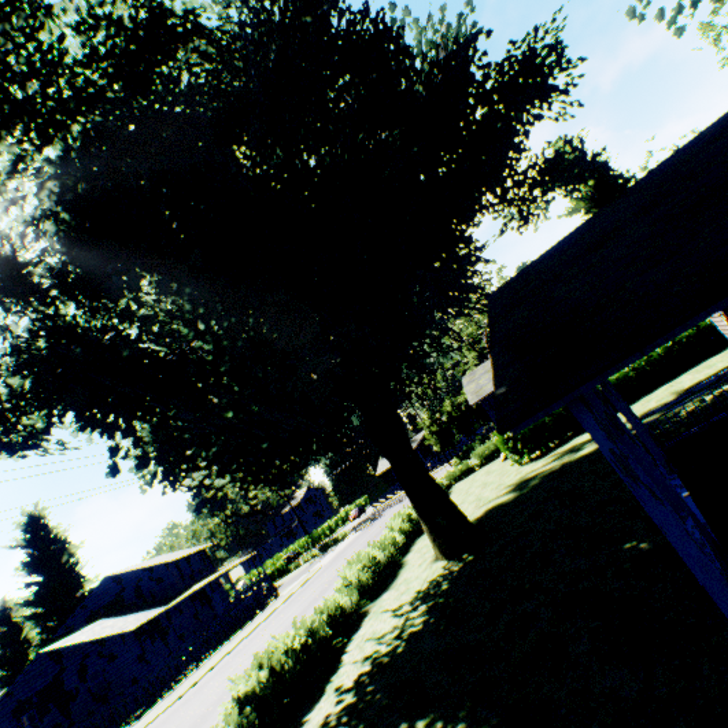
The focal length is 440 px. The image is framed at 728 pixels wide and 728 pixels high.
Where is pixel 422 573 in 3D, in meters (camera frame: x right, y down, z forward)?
(2.26, 7.92, 16.86)

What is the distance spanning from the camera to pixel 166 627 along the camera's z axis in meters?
39.4

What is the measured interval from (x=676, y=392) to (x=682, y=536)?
17.9 meters

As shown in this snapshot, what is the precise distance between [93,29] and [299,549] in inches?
2947

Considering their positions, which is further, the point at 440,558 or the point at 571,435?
the point at 571,435

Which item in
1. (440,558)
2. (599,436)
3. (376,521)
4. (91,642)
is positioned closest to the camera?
(599,436)

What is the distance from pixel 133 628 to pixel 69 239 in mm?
34302

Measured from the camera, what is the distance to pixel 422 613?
12844mm

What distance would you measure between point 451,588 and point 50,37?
61.7 feet

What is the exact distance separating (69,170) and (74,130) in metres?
1.13

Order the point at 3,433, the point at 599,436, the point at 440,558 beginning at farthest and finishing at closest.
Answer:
the point at 440,558 > the point at 3,433 > the point at 599,436

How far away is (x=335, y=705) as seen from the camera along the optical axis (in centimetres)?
1076

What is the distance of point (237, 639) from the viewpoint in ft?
97.8

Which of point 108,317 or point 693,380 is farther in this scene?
point 693,380

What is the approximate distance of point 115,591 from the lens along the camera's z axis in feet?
145

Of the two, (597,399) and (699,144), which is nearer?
(597,399)

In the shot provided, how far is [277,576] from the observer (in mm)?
58195

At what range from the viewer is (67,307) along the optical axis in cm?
1295

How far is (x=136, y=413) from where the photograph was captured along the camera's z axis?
33.4ft

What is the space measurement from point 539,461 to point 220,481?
56.2ft

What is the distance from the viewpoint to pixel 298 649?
13.4m

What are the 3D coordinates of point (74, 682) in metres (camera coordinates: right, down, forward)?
(-20.99, 23.09, 33.35)

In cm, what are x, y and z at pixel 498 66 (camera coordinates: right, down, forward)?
(569, -1256, 1791)
